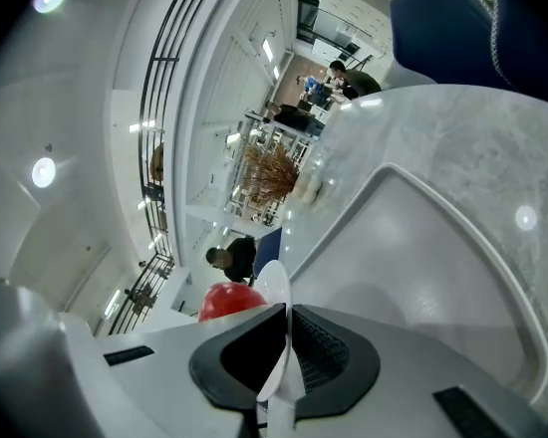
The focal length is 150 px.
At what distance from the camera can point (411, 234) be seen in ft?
0.370

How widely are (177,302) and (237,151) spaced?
462.8 centimetres

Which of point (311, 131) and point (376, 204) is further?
point (311, 131)

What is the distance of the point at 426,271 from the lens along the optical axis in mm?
85

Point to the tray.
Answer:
(438, 262)

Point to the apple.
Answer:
(230, 299)

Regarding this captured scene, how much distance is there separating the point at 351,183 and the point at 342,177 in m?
0.053

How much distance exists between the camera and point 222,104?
295.1cm

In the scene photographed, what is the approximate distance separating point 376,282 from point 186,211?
3.543 meters

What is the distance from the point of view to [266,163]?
0.402 m

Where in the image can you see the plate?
[275, 285]

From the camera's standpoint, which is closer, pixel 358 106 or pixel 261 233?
pixel 358 106

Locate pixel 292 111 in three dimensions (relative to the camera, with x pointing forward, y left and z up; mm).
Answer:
(2449, -296, 1956)

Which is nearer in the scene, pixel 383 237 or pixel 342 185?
pixel 383 237

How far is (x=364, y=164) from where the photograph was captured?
0.259 m

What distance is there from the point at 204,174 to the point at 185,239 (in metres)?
1.743

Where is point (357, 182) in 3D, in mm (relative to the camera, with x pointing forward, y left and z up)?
(265, -160, 74)

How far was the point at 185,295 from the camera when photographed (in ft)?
14.100

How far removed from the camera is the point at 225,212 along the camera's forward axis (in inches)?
122.12

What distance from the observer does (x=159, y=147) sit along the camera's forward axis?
8.580 ft
